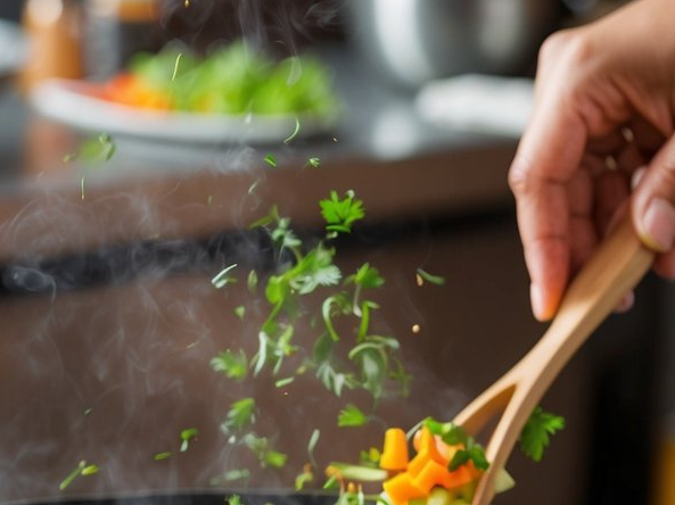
What is the longest measurement of the white plate at (165,121)? I need it in m. Round it. Tell me briefly. Estimated 0.2 m.
